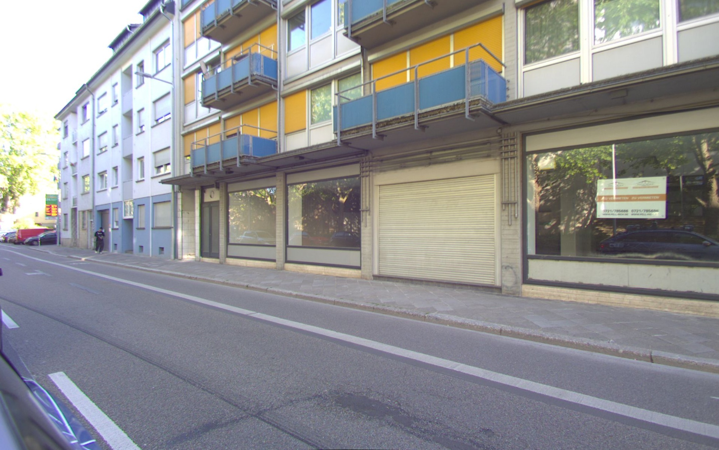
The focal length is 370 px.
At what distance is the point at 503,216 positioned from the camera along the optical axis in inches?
318

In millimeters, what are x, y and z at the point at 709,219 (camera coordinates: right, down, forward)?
(15306, -157, 16067)

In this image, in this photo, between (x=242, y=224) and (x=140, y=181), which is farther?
(x=140, y=181)

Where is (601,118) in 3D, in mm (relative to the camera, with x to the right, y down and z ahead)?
(4599, -1896, 6923)

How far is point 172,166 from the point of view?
22.3 meters

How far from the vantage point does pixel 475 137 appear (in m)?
8.44

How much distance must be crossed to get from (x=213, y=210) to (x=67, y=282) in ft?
19.9

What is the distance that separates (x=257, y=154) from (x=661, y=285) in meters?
11.1

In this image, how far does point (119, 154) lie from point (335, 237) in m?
16.1

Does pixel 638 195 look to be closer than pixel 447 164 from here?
Yes

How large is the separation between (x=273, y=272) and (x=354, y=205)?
32.5 feet

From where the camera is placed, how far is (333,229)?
20.6 m

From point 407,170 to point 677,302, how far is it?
594 cm

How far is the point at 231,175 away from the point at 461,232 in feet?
32.9

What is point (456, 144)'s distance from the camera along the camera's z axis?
28.6 feet

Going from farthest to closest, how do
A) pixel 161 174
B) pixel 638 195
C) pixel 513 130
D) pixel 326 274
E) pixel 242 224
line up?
1. pixel 161 174
2. pixel 242 224
3. pixel 326 274
4. pixel 513 130
5. pixel 638 195

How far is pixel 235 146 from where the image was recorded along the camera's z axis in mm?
12586

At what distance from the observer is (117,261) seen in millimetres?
19772

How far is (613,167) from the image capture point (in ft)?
39.2

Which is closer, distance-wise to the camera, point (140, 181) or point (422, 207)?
point (422, 207)

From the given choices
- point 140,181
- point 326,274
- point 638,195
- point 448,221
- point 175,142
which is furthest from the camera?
point 140,181

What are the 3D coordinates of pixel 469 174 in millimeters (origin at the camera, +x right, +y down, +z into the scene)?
(2662, -1093, 8654)

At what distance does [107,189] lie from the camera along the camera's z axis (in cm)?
2657
